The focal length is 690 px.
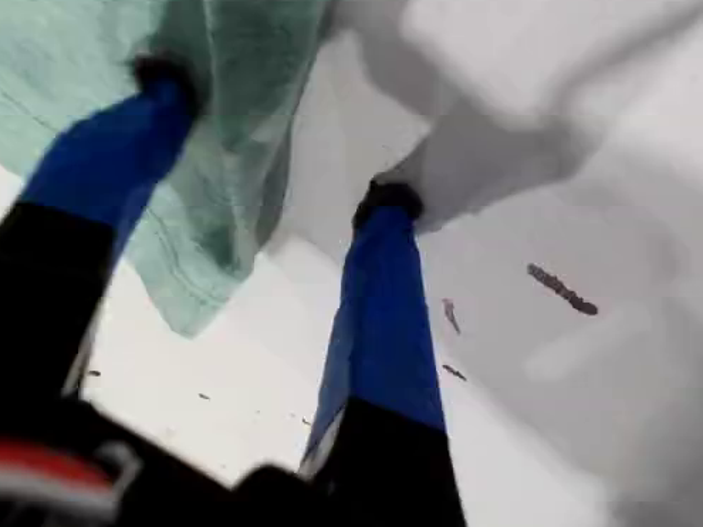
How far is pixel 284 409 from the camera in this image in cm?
19.1

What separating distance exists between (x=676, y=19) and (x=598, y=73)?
0.040 feet

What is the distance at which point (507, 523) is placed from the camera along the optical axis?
7.23 inches

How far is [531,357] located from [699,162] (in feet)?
0.177

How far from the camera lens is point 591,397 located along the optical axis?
145 mm

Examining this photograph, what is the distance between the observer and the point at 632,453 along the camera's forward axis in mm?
152

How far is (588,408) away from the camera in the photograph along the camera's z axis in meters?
0.147

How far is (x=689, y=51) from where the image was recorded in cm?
9.6

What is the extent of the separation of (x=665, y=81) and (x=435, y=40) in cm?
3.4

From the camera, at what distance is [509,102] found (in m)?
0.110

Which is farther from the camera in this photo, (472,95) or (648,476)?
(648,476)

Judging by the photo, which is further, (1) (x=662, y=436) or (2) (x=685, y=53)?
(1) (x=662, y=436)

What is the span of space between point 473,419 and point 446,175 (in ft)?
0.216

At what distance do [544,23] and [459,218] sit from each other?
0.038m

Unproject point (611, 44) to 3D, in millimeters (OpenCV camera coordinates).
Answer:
(37, -32, 100)

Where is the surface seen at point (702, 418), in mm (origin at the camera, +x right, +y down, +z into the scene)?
(69, 31, 138)

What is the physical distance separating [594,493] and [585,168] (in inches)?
3.51

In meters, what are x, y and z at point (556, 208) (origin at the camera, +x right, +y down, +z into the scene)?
(0.035, -0.009, 0.119)

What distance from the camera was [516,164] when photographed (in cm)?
11.6

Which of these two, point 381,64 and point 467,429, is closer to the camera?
point 381,64

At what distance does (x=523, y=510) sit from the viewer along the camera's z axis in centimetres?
17.7
